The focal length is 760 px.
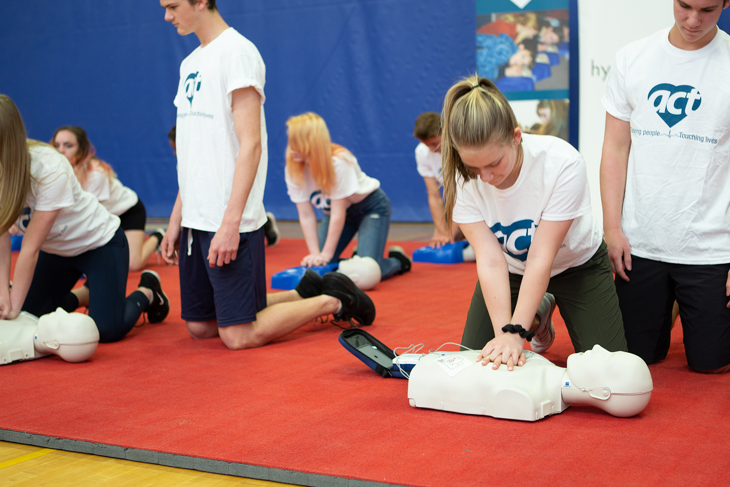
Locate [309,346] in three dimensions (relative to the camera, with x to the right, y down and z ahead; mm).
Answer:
(-197, 368, 2712)

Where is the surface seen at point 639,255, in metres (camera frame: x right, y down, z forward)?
(0.83, 0.04, 2.28)

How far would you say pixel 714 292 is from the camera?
2.16 meters

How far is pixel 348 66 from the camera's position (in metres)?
7.39

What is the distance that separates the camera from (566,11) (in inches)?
225

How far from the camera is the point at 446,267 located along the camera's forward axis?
4.63m

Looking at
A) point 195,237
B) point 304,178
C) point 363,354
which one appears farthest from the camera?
point 304,178

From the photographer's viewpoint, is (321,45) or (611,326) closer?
(611,326)

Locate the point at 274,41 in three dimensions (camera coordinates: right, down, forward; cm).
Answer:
(-91, -204, 768)

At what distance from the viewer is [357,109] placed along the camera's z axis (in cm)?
739

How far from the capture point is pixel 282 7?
24.9 feet

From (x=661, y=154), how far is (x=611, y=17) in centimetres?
350

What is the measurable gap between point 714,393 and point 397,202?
18.0 ft

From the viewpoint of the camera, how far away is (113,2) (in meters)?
8.47

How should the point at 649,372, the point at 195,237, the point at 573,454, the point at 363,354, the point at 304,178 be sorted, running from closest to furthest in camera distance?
the point at 573,454 → the point at 649,372 → the point at 363,354 → the point at 195,237 → the point at 304,178

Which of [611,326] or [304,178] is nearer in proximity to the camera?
[611,326]

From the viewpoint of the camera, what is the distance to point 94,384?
231 centimetres

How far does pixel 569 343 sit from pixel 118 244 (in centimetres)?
173

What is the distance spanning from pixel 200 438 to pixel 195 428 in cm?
8

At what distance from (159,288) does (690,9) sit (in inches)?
90.2

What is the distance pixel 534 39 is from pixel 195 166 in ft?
12.9

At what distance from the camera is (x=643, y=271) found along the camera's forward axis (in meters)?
2.28

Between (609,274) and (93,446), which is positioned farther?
(609,274)
